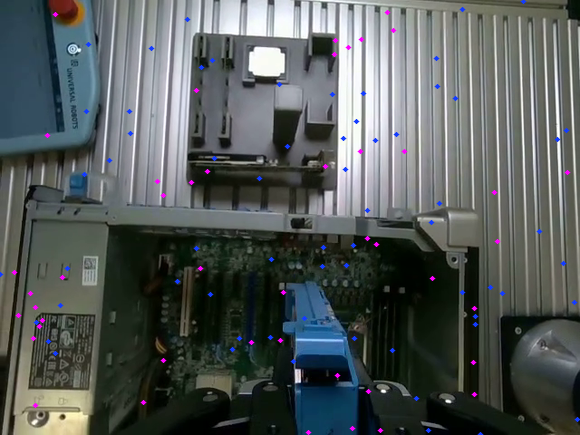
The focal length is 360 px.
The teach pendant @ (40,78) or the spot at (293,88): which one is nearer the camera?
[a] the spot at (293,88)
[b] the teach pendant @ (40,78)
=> [a] the spot at (293,88)
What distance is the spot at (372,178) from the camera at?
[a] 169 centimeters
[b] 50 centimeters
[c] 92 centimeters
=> [b] 50 centimeters
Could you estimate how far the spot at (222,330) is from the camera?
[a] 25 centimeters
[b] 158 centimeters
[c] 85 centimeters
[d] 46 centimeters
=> [d] 46 centimeters
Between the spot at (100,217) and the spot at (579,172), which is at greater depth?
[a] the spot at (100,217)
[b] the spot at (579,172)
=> [b] the spot at (579,172)
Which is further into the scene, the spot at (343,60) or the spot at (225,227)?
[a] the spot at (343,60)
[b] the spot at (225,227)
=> [a] the spot at (343,60)
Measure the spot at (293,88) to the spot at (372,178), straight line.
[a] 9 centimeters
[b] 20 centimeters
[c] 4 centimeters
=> [b] 20 centimeters
